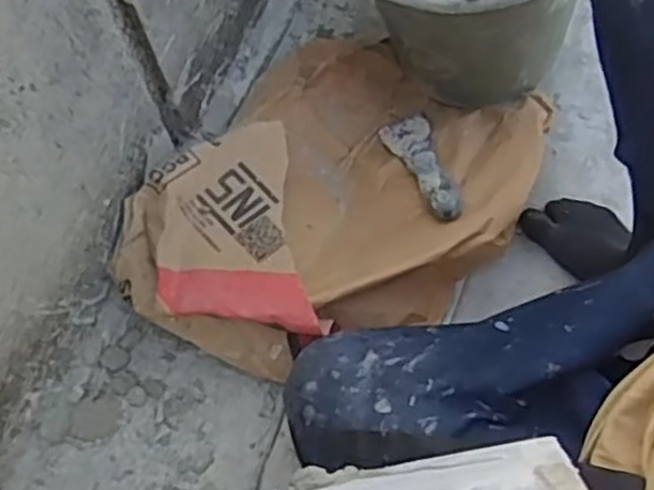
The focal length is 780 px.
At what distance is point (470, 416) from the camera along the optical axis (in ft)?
1.82

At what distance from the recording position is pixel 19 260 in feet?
2.22

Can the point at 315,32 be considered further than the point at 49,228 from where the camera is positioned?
Yes

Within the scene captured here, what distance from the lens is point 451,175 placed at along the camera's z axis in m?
0.81

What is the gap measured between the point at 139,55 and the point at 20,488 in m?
0.43

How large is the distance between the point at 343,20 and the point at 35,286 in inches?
20.70

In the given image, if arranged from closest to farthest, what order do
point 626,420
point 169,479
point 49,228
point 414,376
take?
point 626,420, point 414,376, point 49,228, point 169,479

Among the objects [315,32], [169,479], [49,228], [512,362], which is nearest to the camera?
[512,362]

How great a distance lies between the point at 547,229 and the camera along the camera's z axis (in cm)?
84.4

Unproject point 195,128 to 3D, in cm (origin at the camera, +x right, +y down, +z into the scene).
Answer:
(-14.9, -13.3, 90.8)

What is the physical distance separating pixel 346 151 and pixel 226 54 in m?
0.18

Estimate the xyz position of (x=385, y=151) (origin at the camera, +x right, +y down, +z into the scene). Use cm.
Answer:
(6.8, -10.7, 88.6)

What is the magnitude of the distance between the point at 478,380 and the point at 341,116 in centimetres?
45.5

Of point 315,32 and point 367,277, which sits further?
point 315,32

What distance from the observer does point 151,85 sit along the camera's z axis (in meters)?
0.80

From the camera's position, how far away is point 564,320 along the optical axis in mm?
529

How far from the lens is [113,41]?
709 millimetres

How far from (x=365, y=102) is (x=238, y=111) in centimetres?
15.1

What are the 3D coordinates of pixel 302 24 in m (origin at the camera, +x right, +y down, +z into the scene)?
(-0.030, -0.283, 1.006)

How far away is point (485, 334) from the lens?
584mm

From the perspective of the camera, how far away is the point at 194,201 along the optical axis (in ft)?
2.61

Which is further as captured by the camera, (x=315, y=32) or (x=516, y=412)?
(x=315, y=32)

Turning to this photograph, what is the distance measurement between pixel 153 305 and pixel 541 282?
0.41 metres
